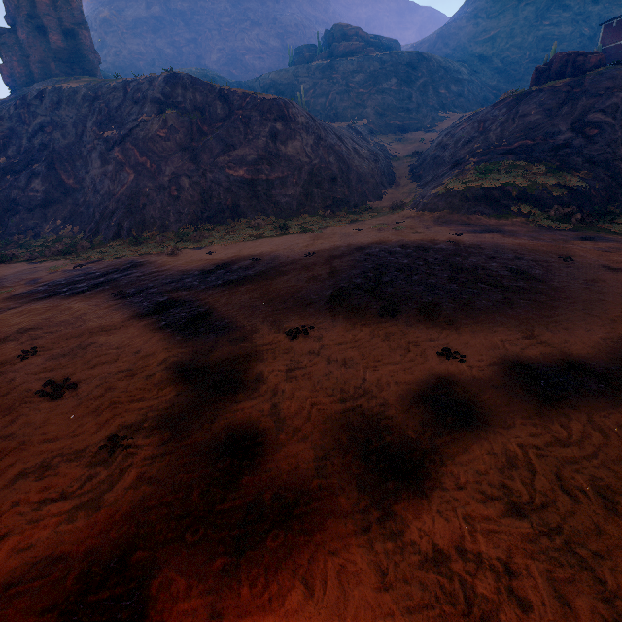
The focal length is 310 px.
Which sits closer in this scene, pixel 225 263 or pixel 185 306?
pixel 185 306

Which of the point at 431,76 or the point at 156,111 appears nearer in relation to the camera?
the point at 156,111

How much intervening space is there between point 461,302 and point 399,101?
176ft

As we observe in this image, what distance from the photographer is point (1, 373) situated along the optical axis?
7488 mm

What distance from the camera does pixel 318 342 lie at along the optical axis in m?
7.45

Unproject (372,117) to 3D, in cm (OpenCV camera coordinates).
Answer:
(969, -3045, 4884)

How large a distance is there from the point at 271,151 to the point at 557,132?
20271 mm

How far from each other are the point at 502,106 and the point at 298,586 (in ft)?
112

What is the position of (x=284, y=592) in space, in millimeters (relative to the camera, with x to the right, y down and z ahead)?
(-271, 2850, 3150)

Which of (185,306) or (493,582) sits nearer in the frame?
(493,582)

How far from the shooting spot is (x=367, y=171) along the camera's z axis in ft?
95.0

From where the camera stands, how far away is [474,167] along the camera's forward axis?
22641 millimetres

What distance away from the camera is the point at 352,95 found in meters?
50.9

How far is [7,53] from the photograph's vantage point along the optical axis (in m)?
39.4

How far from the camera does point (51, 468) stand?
4.80m

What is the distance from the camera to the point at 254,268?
1366cm

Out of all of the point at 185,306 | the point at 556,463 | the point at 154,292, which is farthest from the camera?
the point at 154,292

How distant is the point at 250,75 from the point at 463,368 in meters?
85.2

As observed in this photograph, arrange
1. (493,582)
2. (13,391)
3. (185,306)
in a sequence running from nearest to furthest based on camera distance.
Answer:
(493,582) < (13,391) < (185,306)

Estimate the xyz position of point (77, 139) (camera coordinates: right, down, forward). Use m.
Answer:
(-22.41, -16.44, 29.81)

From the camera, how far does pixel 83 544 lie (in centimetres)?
373

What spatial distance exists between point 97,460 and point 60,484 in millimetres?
497

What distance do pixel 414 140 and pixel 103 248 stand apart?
40941 millimetres
